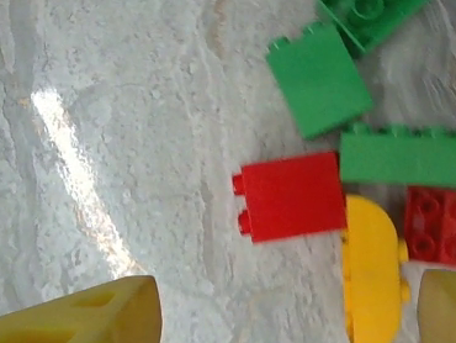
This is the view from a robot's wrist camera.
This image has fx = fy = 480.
Operator: If you cut the photo vertically between the red lego at (290, 195) and the yellow curved lego at (371, 293), would the yellow curved lego at (371, 293) be on the left-hand piece?
Robot: No
Operator: For a person facing the camera, which one is on their right, the red lego at (290, 195) or the yellow curved lego at (371, 293)?
Robot: The red lego
